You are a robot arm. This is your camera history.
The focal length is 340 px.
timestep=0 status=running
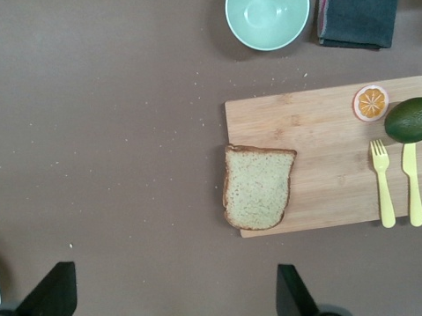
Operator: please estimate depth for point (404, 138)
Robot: From the look of it, point (404, 138) is 20.6 inches from the camera.
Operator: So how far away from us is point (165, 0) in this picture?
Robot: Point (165, 0) appears at a camera distance of 20.6 inches.
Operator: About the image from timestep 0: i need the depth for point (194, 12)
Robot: The estimated depth of point (194, 12) from the camera is 20.8 inches.
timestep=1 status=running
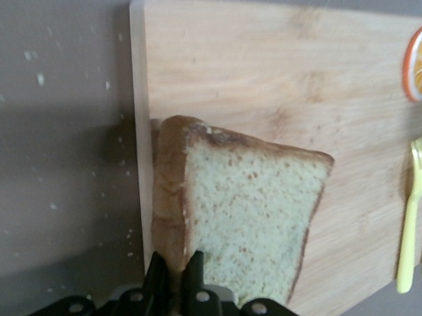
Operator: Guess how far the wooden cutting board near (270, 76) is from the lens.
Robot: Along the camera's viewing axis, the wooden cutting board near (270, 76) is 7.3 inches out.
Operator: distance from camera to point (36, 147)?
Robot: The photo places point (36, 147) at a depth of 5.6 inches.
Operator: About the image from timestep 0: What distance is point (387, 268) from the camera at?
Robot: The distance from the camera to point (387, 268) is 25.1 inches.
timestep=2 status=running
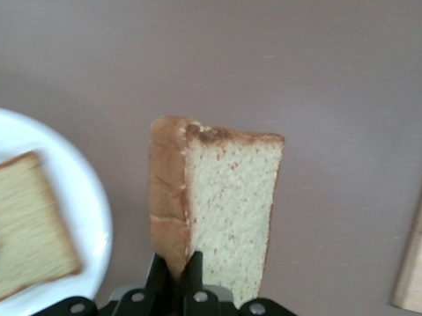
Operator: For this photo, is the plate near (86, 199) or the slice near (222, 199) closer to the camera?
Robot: Weighing the plate near (86, 199) against the slice near (222, 199) for camera distance, the nearer is the slice.
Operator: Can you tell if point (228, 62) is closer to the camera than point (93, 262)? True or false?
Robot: False
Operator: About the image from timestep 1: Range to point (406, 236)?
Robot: Point (406, 236) lies at roughly 12.4 inches from the camera.
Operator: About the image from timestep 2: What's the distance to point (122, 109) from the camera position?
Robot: The camera's distance to point (122, 109) comes out to 13.3 inches.
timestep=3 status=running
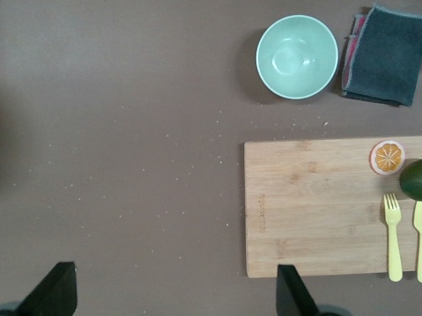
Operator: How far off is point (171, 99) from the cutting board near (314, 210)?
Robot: The direct distance between the cutting board near (314, 210) and point (171, 99) works out to 11.9 inches.
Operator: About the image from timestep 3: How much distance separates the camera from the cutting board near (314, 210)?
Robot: Relative to the camera, the cutting board near (314, 210) sits at a depth of 22.8 inches.
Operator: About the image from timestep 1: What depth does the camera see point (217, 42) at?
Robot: The photo places point (217, 42) at a depth of 6.4 inches.
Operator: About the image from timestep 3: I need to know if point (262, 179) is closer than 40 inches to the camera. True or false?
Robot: True
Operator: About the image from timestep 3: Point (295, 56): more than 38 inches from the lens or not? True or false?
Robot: False
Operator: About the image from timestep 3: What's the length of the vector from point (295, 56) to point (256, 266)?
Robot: The segment joining point (295, 56) and point (256, 266) has a length of 14.1 inches.
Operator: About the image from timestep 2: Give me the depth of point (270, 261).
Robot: The camera is separated from point (270, 261) by 16.6 inches.
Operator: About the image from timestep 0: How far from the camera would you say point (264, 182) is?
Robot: The camera's distance to point (264, 182) comes out to 22.1 inches.
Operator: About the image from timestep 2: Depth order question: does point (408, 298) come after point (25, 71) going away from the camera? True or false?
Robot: True
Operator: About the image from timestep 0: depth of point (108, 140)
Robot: The scene depth at point (108, 140) is 22.4 inches.
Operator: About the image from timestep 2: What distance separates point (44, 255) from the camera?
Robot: Looking through the camera, point (44, 255) is about 11.3 inches away.
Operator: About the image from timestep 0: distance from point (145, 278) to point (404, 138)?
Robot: From point (145, 278) to point (404, 138) it is 19.6 inches.
